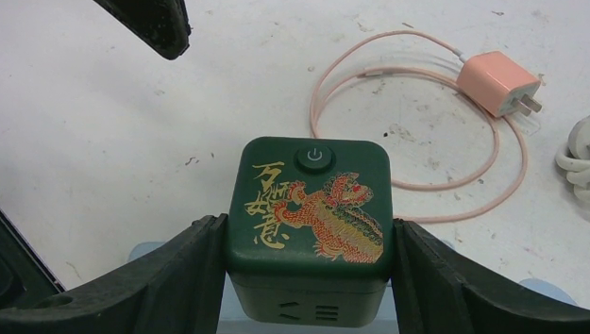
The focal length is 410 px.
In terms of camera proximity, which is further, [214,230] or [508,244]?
[508,244]

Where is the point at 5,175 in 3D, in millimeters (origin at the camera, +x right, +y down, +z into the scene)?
(-206, 6, 300)

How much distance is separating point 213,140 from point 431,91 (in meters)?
0.18

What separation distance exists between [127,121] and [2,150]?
0.303 feet

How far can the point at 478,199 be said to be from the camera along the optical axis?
0.26 metres

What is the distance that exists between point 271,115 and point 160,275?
0.781ft

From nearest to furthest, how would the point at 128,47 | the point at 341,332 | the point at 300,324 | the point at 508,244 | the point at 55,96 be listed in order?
the point at 300,324
the point at 341,332
the point at 508,244
the point at 55,96
the point at 128,47

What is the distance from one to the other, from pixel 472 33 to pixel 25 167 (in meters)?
0.38

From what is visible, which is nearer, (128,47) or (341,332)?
(341,332)

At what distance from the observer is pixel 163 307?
0.290ft

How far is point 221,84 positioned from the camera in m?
0.34

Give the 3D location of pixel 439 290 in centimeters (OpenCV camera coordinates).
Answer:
(3.2, 2.7, 8.7)

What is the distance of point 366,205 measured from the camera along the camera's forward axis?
0.14 meters

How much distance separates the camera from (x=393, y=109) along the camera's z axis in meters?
0.31

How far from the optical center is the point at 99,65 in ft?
1.22

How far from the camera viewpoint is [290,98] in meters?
0.33

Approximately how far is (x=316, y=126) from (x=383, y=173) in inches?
6.63

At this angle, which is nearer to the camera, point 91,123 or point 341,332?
point 341,332

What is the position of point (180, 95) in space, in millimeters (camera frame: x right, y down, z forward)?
(-93, -58, 341)

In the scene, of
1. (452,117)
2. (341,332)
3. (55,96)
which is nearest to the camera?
(341,332)

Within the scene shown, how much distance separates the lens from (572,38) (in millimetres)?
357

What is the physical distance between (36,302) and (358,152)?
208 millimetres

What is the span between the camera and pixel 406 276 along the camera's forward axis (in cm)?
11.8
